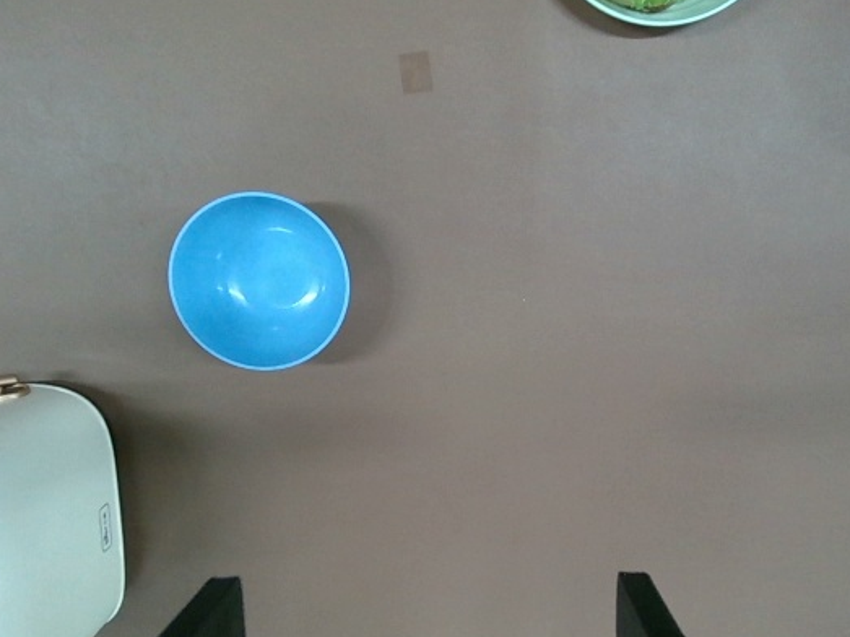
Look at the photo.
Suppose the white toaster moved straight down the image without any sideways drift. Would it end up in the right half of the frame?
no
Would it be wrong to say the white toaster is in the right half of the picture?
yes
